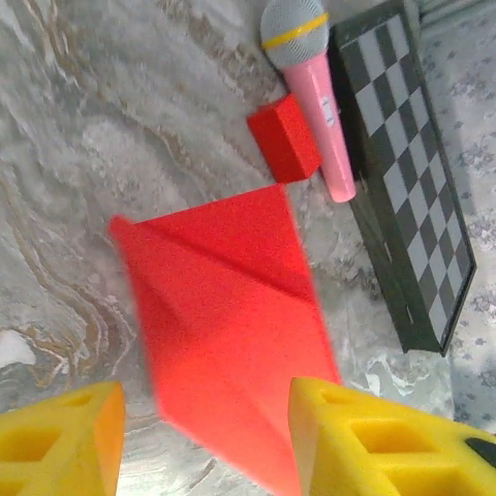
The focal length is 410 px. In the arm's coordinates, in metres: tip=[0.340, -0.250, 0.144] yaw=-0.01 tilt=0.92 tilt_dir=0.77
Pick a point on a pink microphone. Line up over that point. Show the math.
Pink microphone: at (317, 93)
Spot straight below the gripper: (15, 354)
Error right in the picture ≈ 0.209 m
Error up in the picture ≈ 0.192 m
Picture right, in the arm's axes = (cos(yaw), sin(yaw)) = (cos(-0.01), sin(-0.01)) = (1.000, -0.010)
Picture up, in the arm's axes = (-sin(yaw), cos(yaw)) = (0.010, 1.000)
Move = error right × picture right + error up × picture up = 0.209 × (1.000, -0.010) + 0.192 × (0.010, 1.000) = (0.211, 0.190) m
Goal = tip + move = (0.340, -0.250) + (0.211, 0.190) = (0.551, -0.060) m
Length of the move = √(0.211² + 0.190²) = 0.284 m
Lined up to begin with (within 0.02 m)? 0.284 ≥ 0.02, so no
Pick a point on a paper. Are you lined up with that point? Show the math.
Paper: at (224, 300)
Spot straight below the gripper: (15, 354)
Error right in the picture ≈ 0.072 m
Error up in the picture ≈ 0.025 m
Picture right, in the arm's axes = (cos(yaw), sin(yaw)) = (cos(-0.01), sin(-0.01)) = (1.000, -0.010)
Picture up, in the arm's axes = (-sin(yaw), cos(yaw)) = (0.010, 1.000)
Move = error right × picture right + error up × picture up = 0.072 × (1.000, -0.010) + 0.025 × (0.010, 1.000) = (0.072, 0.024) m
Goal = tip + move = (0.340, -0.250) + (0.072, 0.024) = (0.412, -0.226) m
Length of the move = √(0.072² + 0.024²) = 0.076 m
Lined up (within 0.02 m)? 0.076 ≥ 0.02, so no
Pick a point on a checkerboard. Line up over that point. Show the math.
Checkerboard: at (410, 176)
Spot straight below the gripper: (15, 354)
Error right in the picture ≈ 0.366 m
Error up in the picture ≈ 0.156 m
Picture right, in the arm's axes = (cos(yaw), sin(yaw)) = (cos(-0.01), sin(-0.01)) = (1.000, -0.010)
Picture up, in the arm's axes = (-sin(yaw), cos(yaw)) = (0.010, 1.000)
Move = error right × picture right + error up × picture up = 0.366 × (1.000, -0.010) + 0.156 × (0.010, 1.000) = (0.368, 0.152) m
Goal = tip + move = (0.340, -0.250) + (0.368, 0.152) = (0.708, -0.098) m
Length of the move = √(0.368² + 0.152²) = 0.398 m
Lined up to begin with (within 0.02 m)? 0.398 ≥ 0.02, so no
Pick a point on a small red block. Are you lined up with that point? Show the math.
Small red block: at (284, 137)
Spot straight below the gripper: (15, 354)
Error right in the picture ≈ 0.174 m
Error up in the picture ≈ 0.146 m
Picture right, in the arm's axes = (cos(yaw), sin(yaw)) = (cos(-0.01), sin(-0.01)) = (1.000, -0.010)
Picture up, in the arm's axes = (-sin(yaw), cos(yaw)) = (0.010, 1.000)
Move = error right × picture right + error up × picture up = 0.174 × (1.000, -0.010) + 0.146 × (0.010, 1.000) = (0.175, 0.144) m
Goal = tip + move = (0.340, -0.250) + (0.175, 0.144) = (0.515, -0.106) m
Length of the move = √(0.175² + 0.144²) = 0.227 m
Lined up (within 0.02 m)? 0.227 ≥ 0.02, so no
